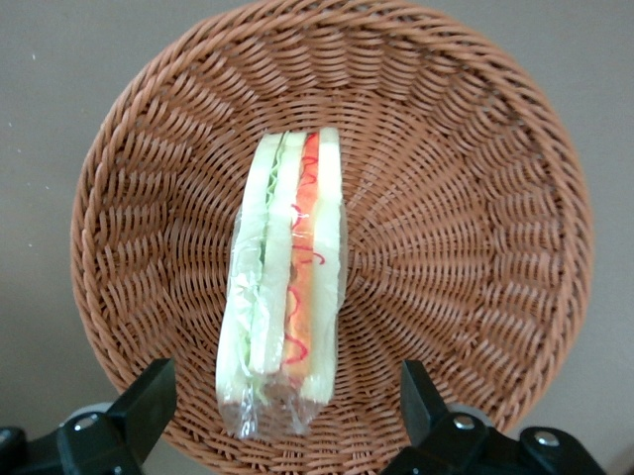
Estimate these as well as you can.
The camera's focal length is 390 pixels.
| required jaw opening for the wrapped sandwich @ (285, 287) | 5.4 centimetres. |
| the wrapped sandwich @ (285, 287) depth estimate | 16.6 centimetres. |
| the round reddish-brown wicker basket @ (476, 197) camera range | 25.2 centimetres. |
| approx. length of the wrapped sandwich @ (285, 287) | 15.6 centimetres. |
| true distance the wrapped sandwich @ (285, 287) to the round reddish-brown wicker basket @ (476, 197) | 15.4 centimetres. |
